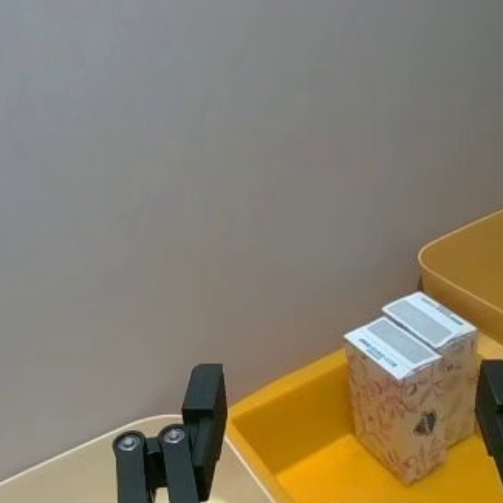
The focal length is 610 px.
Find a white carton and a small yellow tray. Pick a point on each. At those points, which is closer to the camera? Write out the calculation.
White carton: pixel (396, 373), depth: about 37.5 cm
Small yellow tray: pixel (290, 427), depth: about 43.4 cm
Compare the depths: 37.5 < 43.4
Closer to the camera: white carton
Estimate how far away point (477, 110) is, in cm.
46.7
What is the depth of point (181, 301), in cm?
39.0
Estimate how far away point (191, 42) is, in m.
0.33
